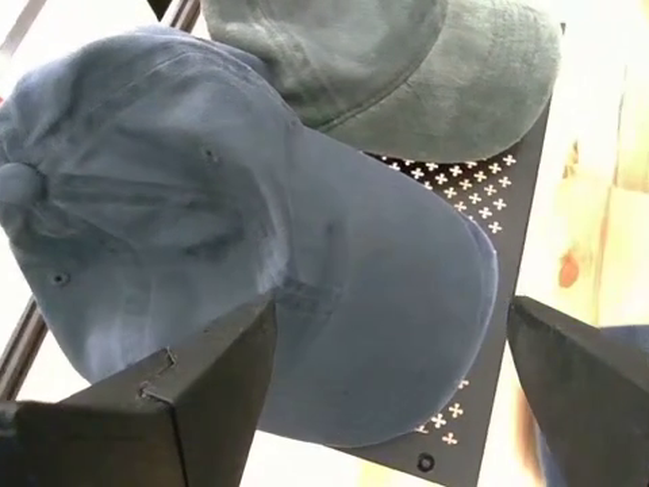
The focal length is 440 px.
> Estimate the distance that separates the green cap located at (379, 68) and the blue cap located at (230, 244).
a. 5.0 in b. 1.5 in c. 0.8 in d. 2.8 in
a
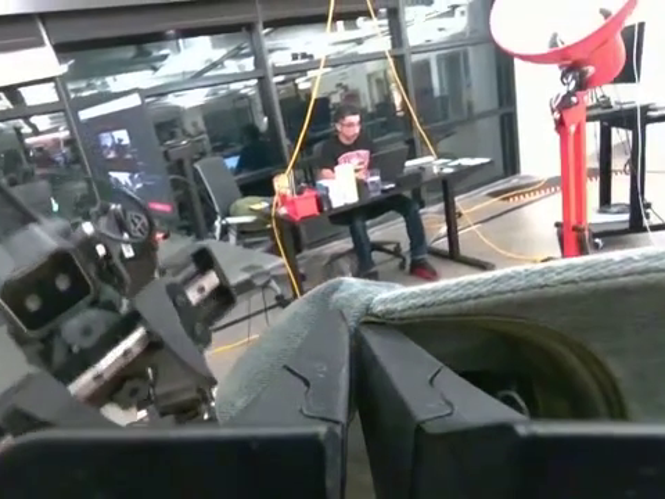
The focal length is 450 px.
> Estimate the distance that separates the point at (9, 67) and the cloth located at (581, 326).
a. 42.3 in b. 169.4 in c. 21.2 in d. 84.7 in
b
